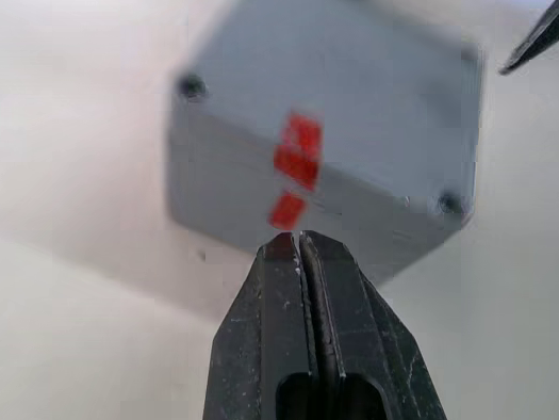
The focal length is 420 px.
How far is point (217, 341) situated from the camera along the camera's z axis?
0.206 ft

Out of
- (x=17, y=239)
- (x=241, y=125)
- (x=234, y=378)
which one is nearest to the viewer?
(x=234, y=378)

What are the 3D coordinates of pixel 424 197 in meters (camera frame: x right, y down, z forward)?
(0.035, -0.003, 0.104)

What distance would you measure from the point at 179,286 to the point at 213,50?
72mm

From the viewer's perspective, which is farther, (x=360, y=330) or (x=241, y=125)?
(x=241, y=125)

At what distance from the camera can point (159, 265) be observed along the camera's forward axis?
13.5 cm

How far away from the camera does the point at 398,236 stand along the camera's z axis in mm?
113

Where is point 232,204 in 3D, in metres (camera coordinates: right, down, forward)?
(-0.014, -0.002, 0.124)

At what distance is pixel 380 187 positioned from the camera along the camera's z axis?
0.102 m

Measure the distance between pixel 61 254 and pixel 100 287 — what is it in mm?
17

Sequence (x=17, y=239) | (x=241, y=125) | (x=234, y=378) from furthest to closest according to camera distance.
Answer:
(x=17, y=239)
(x=241, y=125)
(x=234, y=378)

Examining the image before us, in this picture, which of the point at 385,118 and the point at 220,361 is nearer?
the point at 220,361

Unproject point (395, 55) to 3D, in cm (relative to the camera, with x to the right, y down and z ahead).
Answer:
(3.5, -4.7, 12.8)

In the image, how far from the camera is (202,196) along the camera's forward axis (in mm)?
125

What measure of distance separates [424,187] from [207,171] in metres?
0.057

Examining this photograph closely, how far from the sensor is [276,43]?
116mm

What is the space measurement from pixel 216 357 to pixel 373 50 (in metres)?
0.103

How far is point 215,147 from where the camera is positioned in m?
0.107

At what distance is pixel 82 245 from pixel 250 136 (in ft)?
0.230

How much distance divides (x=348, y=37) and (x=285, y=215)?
0.057 meters

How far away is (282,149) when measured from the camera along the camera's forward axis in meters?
0.101

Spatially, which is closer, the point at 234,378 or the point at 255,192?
the point at 234,378

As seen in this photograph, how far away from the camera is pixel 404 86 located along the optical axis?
0.122 meters
